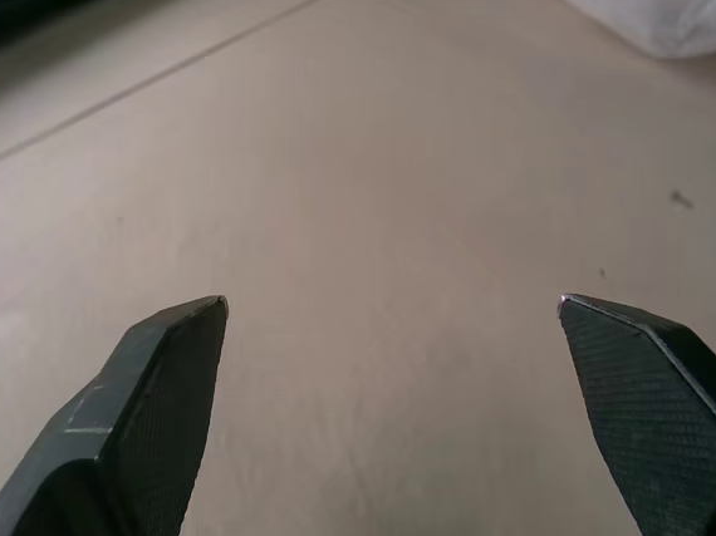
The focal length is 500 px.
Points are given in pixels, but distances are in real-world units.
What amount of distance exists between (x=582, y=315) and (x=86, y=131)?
203 millimetres

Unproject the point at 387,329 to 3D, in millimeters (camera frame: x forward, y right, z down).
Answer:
(148, 9, 18)

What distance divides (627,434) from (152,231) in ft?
0.51

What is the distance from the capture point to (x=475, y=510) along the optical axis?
0.366 ft

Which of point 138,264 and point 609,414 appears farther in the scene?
point 138,264

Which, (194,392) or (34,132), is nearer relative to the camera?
(194,392)

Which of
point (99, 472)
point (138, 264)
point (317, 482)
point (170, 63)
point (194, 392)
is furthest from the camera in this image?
point (170, 63)

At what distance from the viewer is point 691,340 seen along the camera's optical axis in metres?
0.07

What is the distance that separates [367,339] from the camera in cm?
14.6

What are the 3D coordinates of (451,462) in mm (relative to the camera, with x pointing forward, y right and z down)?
(120, 23, 47)

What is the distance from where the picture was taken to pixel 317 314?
0.498 feet

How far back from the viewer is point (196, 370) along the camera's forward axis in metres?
0.08

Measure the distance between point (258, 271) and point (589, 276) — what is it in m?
0.10

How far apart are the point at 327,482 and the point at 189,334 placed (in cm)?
6.1

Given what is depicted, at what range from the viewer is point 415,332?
147mm

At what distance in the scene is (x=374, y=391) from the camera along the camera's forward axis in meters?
0.14

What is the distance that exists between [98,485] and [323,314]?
0.10 m

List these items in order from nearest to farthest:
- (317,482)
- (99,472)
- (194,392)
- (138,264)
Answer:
(99,472), (194,392), (317,482), (138,264)

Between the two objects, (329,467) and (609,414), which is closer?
(609,414)

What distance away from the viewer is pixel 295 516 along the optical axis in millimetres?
114

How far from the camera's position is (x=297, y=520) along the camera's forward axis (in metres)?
0.11

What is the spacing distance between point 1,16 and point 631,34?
301mm

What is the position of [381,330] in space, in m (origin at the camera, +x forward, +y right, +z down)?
(0.148, 0.007, 0.019)
